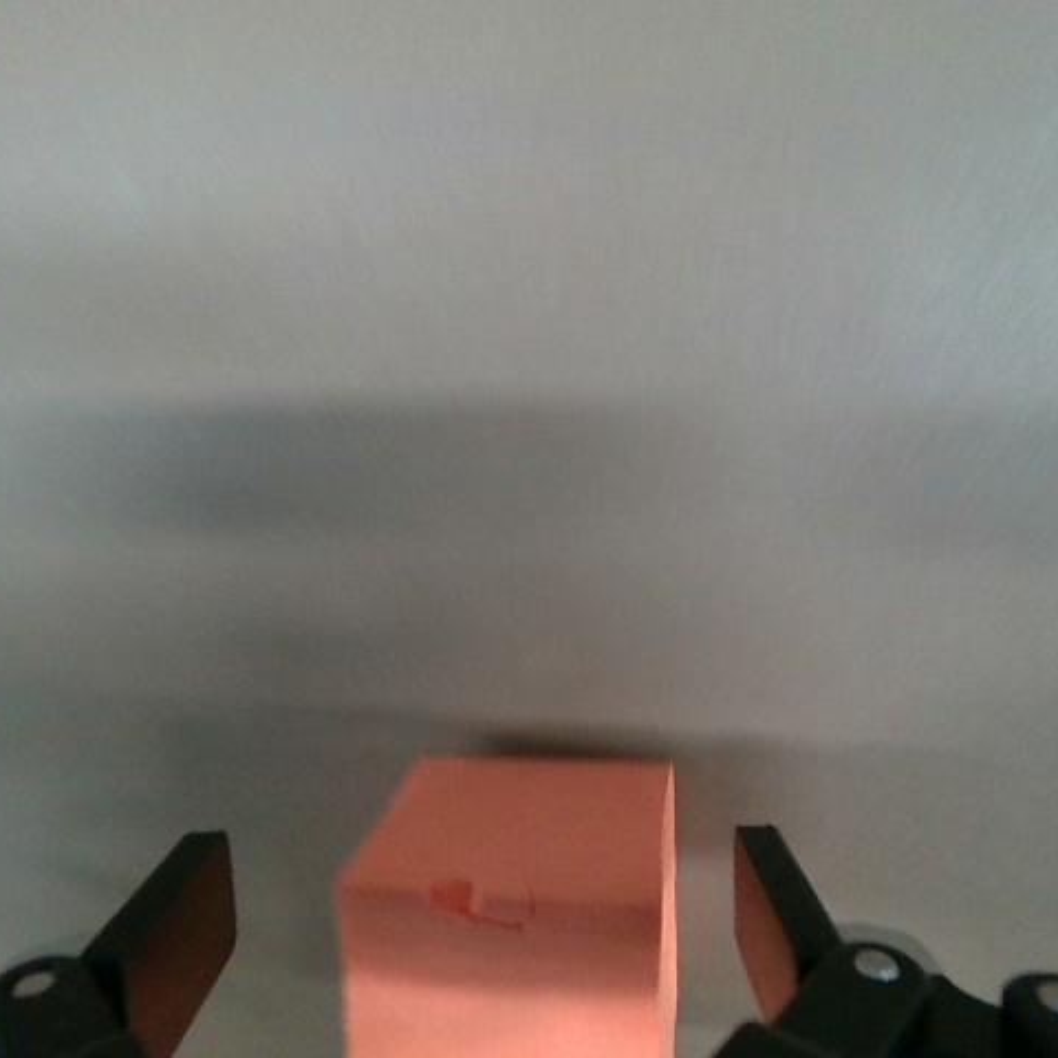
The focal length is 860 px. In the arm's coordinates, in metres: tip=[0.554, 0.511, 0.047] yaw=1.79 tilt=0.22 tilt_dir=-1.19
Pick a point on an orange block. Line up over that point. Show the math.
Orange block: pixel (510, 913)
Spot straight below the gripper: (485, 842)
Offset right in the image ~ 0.010 m
Offset up in the image ~ 0.000 m
Image right, in the arm's axes = (cos(yaw), sin(yaw)) = (cos(1.79), sin(1.79)) = (-0.217, 0.976)
Image up, in the arm's axes = (-sin(yaw), cos(yaw)) = (-0.976, -0.217)
Move = offset right * image right + offset up * image up = 0.010 * (-0.217, 0.976) + 0.000 * (-0.976, -0.217) = (-0.002, 0.010) m
New position = tip + move = (0.554, 0.511) + (-0.002, 0.010) = (0.552, 0.521) m
Distance to move = sqrt((-0.002)**2 + 0.010**2) = 0.010 m
Lined up before the move (within 0.02 m)? 0.010 < 0.02, so yes
